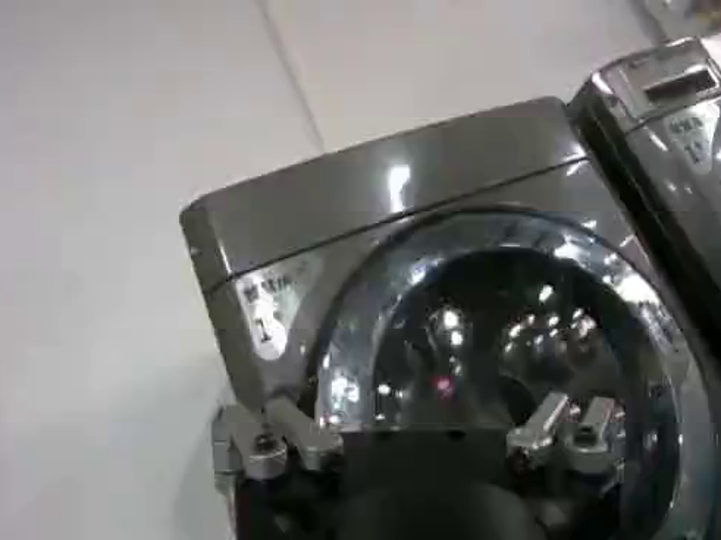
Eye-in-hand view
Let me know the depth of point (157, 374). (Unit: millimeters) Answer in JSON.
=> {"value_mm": 1320}
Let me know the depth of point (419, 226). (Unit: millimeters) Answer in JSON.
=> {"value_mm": 664}
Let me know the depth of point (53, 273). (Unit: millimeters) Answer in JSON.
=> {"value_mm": 1377}
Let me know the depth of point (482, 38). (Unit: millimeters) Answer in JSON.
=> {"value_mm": 1821}
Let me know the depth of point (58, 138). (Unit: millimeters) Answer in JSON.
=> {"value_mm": 1507}
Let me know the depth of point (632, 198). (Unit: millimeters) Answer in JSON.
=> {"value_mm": 834}
